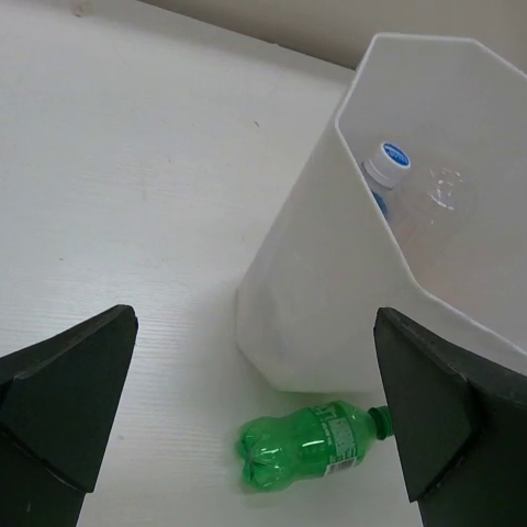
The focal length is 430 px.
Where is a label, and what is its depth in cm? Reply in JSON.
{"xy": [340, 444], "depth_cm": 37.7}
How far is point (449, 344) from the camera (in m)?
0.10
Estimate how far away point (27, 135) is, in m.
0.45
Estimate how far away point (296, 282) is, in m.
0.28
